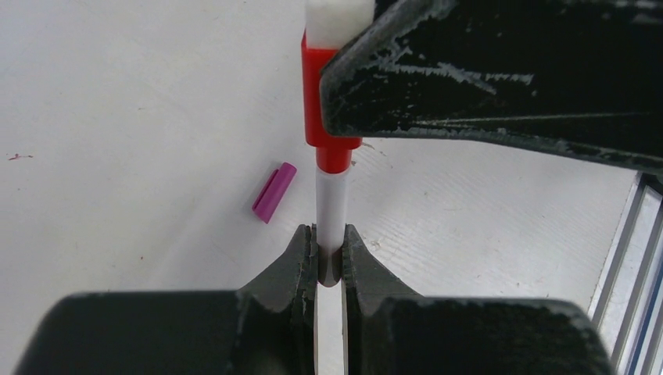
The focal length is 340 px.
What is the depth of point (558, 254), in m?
0.277
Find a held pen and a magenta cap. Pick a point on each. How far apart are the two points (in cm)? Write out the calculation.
Held pen: pixel (331, 198), depth ≈ 10.3 cm
Magenta cap: pixel (274, 192), depth ≈ 21.9 cm
Offset across the image ≈ 3.9 cm
Depth offset = 21.9 - 10.3 = 11.6 cm
Straight-line distance = √(offset across the image² + depth offset²) = √(3.9² + 11.6²) = 12.2 cm
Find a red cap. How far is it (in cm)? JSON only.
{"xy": [312, 108], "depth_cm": 7.7}
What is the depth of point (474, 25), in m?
0.050
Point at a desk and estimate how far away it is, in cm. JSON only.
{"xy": [118, 93], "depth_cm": 21.1}
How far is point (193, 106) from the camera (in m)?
0.221
